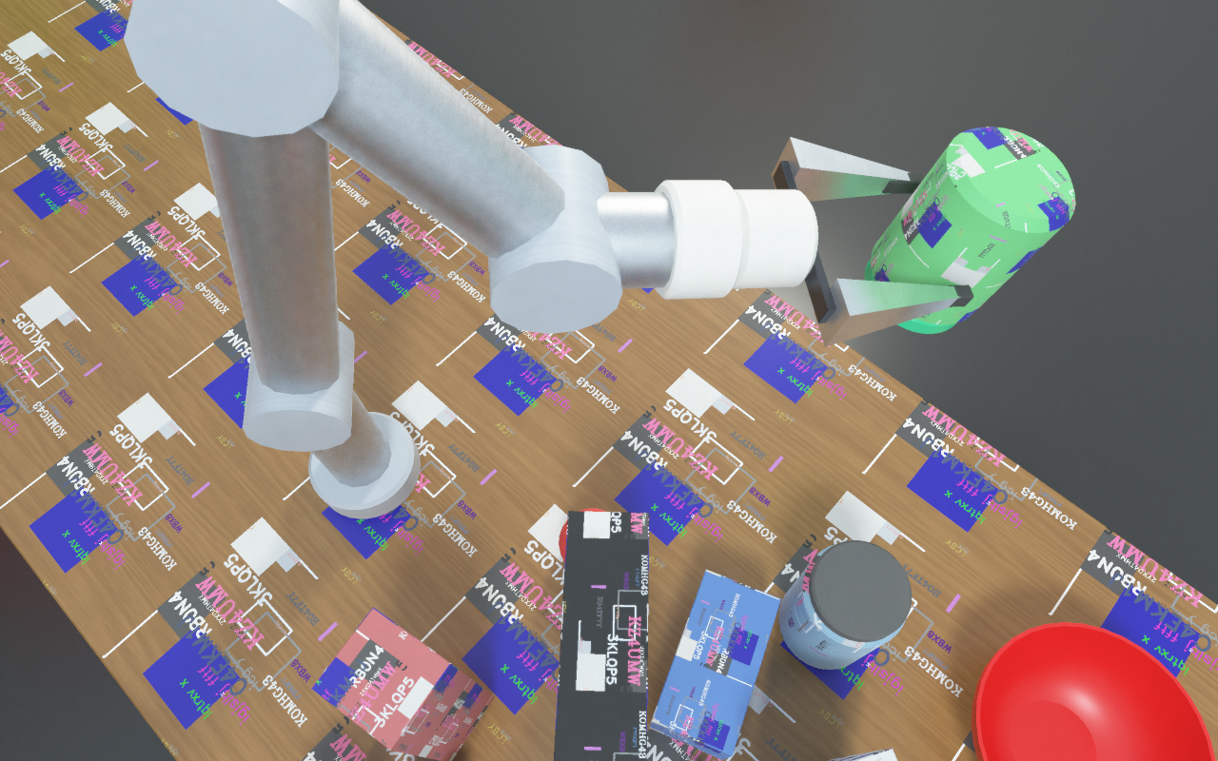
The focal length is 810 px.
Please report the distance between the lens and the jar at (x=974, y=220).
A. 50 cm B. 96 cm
A.

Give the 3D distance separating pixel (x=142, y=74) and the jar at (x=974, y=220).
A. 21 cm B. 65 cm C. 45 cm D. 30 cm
C.

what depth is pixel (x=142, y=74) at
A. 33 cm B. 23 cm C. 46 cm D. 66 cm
A.

